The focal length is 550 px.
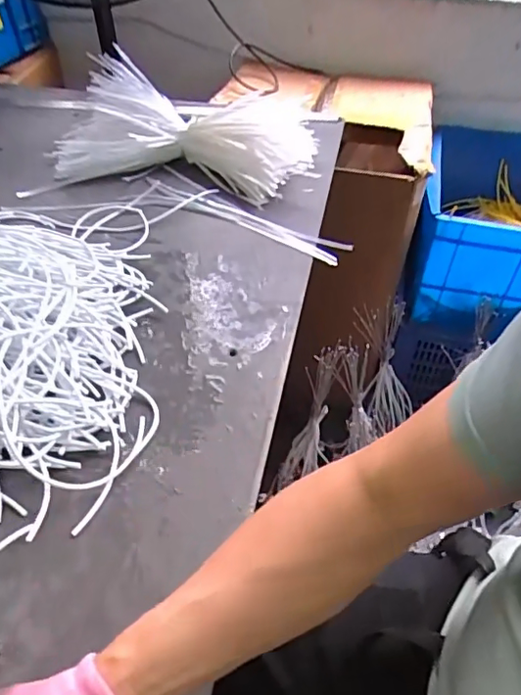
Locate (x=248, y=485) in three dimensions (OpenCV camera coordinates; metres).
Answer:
(-0.012, 0.135, 0.539)

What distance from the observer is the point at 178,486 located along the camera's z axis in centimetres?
53.6

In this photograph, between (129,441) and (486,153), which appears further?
(486,153)

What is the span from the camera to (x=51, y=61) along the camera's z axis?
1456 mm

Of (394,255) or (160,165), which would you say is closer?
(160,165)

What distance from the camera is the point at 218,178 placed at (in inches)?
36.27

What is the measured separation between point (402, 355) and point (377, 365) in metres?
0.152

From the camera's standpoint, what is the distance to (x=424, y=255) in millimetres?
1211

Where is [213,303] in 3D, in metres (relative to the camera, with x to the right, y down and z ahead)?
(-0.061, -0.057, 0.720)

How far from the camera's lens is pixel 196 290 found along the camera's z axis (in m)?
0.738

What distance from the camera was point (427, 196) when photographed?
108.6cm

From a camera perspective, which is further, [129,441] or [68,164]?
[68,164]

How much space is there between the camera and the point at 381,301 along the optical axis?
1.200 meters

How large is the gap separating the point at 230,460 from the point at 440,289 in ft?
2.750

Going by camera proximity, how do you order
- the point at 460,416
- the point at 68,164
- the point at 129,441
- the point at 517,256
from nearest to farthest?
the point at 460,416
the point at 129,441
the point at 68,164
the point at 517,256

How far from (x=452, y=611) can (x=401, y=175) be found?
774 mm

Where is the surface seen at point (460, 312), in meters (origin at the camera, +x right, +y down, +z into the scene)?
(0.457, -0.079, 1.256)

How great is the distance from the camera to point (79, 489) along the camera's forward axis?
0.514m

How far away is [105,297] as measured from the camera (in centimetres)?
66.6

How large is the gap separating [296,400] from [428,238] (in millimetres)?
459

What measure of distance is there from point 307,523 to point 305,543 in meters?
0.013

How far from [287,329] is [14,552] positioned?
38.5cm

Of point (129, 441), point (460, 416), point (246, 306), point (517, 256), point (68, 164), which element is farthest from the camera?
point (517, 256)
